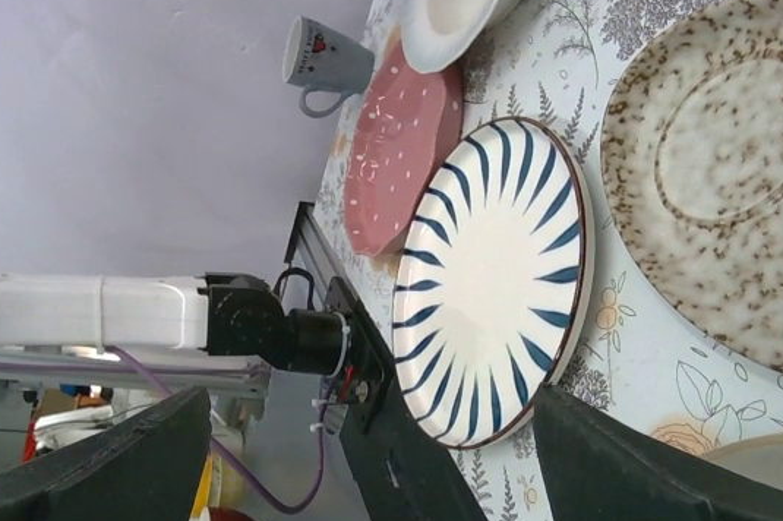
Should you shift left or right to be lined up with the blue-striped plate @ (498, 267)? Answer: Right.
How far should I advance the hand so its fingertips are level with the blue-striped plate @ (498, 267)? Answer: Approximately 0.169m.
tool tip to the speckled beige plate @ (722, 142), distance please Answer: Approximately 0.178m.
